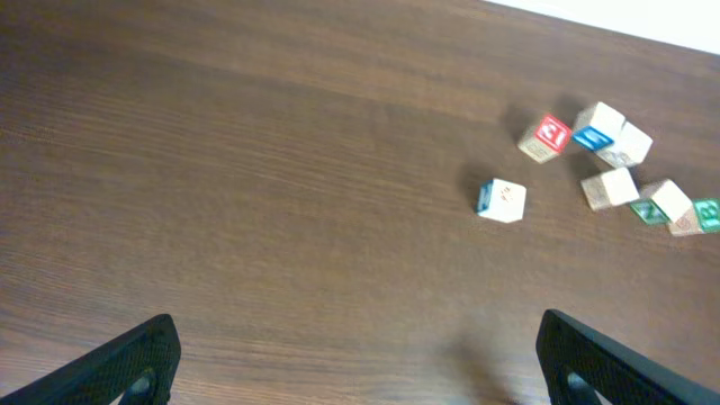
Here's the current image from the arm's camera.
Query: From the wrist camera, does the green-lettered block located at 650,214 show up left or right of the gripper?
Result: Right, judging by the image.
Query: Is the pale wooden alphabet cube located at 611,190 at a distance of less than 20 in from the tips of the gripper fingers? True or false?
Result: true
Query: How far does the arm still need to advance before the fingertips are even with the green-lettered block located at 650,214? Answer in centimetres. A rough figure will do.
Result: 25 cm or so.
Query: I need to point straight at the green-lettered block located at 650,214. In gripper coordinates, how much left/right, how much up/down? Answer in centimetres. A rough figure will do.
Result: The alignment correction needed for the green-lettered block located at 650,214 in the end effector's frame is 29 cm to the right and 10 cm down.
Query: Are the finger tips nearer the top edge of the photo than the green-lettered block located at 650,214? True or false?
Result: False.
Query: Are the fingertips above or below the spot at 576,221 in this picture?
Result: In the picture, the fingertips are below the spot at 576,221.
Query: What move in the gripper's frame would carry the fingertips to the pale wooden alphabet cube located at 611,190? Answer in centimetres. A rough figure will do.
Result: It's 24 cm to the right, 7 cm down and 25 cm forward.
